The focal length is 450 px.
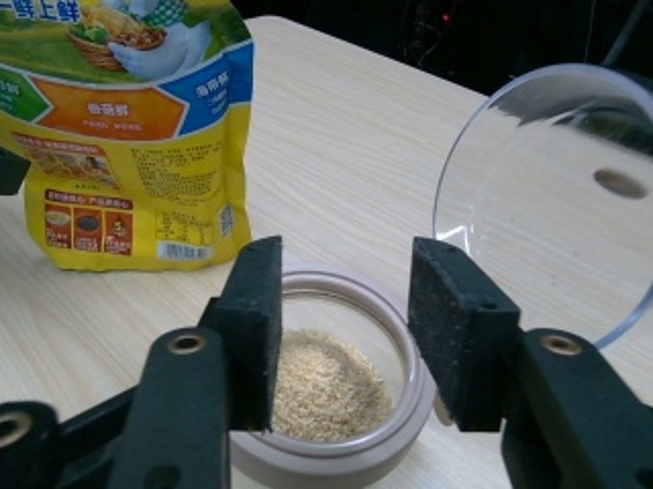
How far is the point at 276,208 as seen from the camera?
345 mm

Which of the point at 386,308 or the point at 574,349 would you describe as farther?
the point at 386,308

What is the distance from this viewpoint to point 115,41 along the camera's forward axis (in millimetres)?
182

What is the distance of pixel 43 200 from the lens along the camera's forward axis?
0.821 ft

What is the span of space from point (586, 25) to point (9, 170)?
76.09 inches

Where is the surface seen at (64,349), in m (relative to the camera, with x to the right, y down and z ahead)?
(-0.142, 0.057, 0.234)

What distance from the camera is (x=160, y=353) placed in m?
0.066

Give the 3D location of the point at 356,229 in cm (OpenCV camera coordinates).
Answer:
(2.2, -1.2, 33.9)

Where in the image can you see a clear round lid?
(582, 192)

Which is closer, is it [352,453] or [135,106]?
[352,453]

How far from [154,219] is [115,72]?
0.094 m

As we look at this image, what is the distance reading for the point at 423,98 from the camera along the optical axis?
0.534 m

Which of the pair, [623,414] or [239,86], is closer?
[623,414]

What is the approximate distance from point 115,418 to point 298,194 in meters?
0.304

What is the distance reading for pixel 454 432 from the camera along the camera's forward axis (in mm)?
231

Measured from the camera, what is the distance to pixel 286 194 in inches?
14.14

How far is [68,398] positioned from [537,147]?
0.771ft

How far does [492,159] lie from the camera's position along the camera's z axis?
0.497 feet
